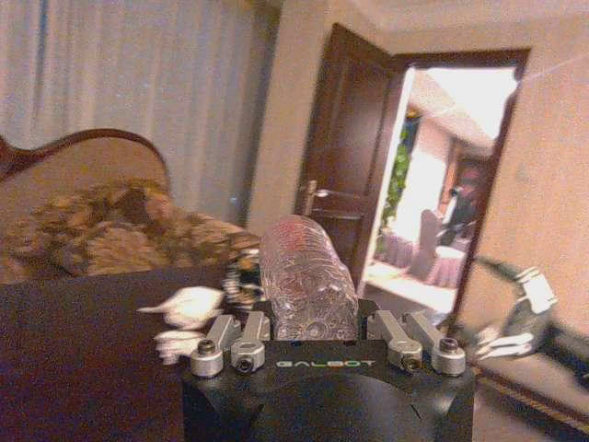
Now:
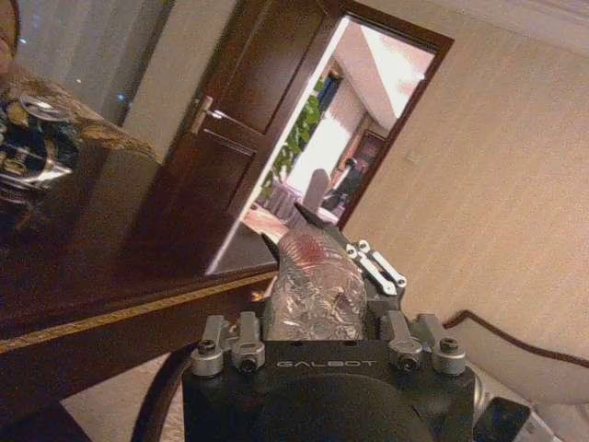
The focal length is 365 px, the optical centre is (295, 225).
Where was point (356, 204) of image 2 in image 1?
[480, 233]
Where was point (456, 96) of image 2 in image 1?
[554, 97]
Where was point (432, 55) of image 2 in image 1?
[511, 70]
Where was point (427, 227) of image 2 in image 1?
[570, 239]
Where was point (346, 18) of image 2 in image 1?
[411, 69]
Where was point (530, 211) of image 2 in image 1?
out of view
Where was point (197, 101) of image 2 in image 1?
[303, 188]
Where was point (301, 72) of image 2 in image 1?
[385, 129]
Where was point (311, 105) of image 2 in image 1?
[400, 153]
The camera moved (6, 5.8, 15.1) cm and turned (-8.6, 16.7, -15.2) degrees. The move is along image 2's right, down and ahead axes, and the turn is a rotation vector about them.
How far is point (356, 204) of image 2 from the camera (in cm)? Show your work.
Match in image 1: (480, 233)
Lens distortion: small
Corrected for the turn = (480, 233) rotated by (8.6, -16.7, 15.2) degrees = (361, 211)
Parallax in y = 211 - 204 = 7 px, too small to triangulate
Depth ~ 264.3 cm
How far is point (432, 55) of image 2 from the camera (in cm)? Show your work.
Match in image 1: (511, 70)
Lens distortion: small
Corrected for the turn = (511, 70) rotated by (8.6, -16.7, 15.2) degrees = (431, 73)
Parallax in y = 73 - 55 = 18 px
Pixels from centre = 73 - 225 = -152 px
Depth = (focal length * move down - pixels from centre * move ahead) / parallax = (365 * 5.8 - (-152) * 15.1) / 18 = (2117 - (-2295.2)) / 18 = 4412.2 / 18 = 245.1 cm
